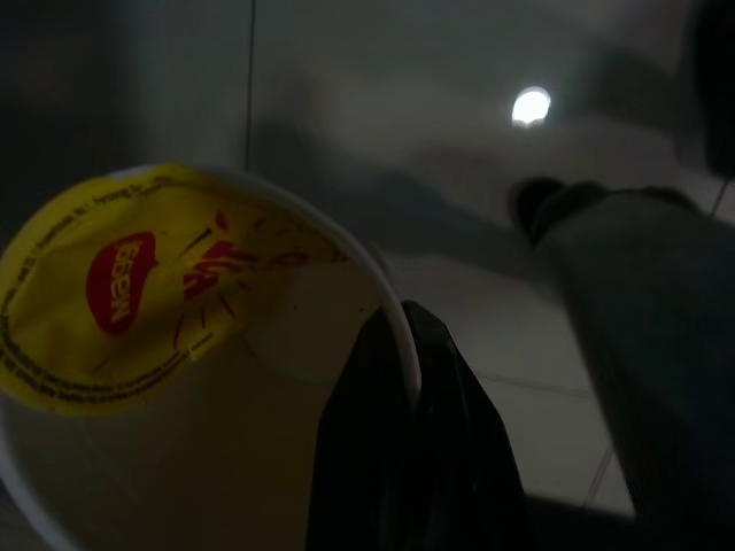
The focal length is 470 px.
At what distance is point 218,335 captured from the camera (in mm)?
105

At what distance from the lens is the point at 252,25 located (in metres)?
0.607

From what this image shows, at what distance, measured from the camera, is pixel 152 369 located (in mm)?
91

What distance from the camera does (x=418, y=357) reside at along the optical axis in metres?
0.075

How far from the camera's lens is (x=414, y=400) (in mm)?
71

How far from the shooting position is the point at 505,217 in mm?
628

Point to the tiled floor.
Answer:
[551, 436]
